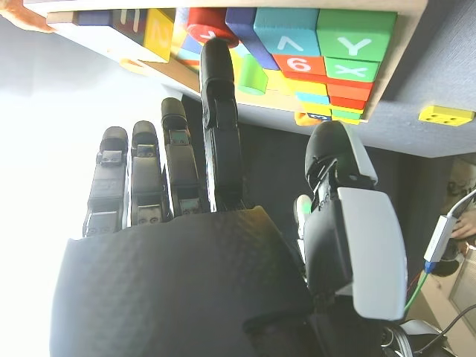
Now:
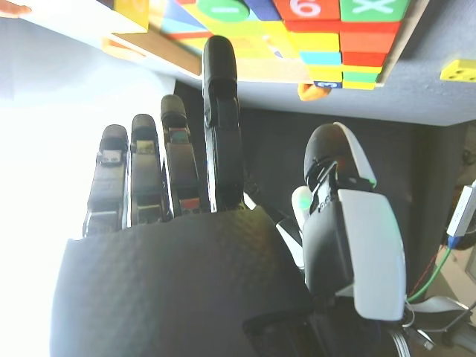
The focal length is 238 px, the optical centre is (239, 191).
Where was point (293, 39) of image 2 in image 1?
[289, 83]
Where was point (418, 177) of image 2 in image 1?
[404, 203]
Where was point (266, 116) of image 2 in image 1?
[264, 134]
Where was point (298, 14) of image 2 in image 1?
[293, 68]
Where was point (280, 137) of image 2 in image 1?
[276, 155]
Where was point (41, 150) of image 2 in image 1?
[50, 150]
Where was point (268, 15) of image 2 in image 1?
[269, 66]
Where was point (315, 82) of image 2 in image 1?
[308, 114]
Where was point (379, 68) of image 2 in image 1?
[361, 110]
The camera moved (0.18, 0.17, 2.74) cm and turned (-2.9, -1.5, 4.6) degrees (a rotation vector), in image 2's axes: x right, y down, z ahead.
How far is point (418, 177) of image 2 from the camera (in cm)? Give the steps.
In image 1: (404, 203)
Lens distortion: too large to triangulate
Estimated depth ~ 82.5 cm
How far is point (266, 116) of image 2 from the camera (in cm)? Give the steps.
In image 1: (264, 134)
Lens distortion: small
With the camera's turn undone = (264, 134) rotated by (2.9, 1.5, -4.6) degrees = (265, 119)
Shift in y = 119 - 116 = 3 px, too small to triangulate
Estimated depth ~ 74.6 cm
